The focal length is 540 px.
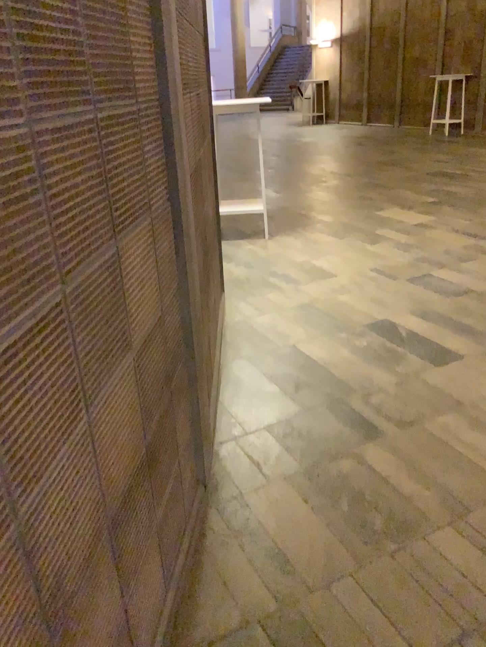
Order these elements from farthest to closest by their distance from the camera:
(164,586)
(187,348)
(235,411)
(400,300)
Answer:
(400,300)
(235,411)
(187,348)
(164,586)

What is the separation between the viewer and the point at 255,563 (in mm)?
1646

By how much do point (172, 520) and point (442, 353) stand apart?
5.82ft

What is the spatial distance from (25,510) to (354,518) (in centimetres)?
130

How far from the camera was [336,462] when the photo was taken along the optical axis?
205 cm

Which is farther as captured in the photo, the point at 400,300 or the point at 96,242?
the point at 400,300

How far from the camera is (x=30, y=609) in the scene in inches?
30.8

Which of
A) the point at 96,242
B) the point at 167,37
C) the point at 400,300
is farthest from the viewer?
the point at 400,300

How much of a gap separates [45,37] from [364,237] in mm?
4124

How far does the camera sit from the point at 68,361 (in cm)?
89

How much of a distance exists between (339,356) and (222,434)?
87 cm

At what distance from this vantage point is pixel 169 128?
4.72ft

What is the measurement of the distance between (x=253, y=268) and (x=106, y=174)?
3153mm

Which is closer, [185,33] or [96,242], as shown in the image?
[96,242]

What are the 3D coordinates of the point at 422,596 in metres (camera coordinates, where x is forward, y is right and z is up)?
(1.52, 0.51, -0.79)

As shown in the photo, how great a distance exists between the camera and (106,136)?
105 cm

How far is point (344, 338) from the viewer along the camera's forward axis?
3000mm

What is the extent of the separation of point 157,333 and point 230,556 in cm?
77

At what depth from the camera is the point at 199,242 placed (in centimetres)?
276

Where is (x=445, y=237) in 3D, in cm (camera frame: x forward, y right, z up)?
(456, 173, 67)

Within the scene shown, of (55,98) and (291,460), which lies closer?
(55,98)

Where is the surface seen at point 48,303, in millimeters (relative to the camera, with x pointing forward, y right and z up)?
(818, -295, 20)

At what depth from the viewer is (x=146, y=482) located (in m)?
1.33
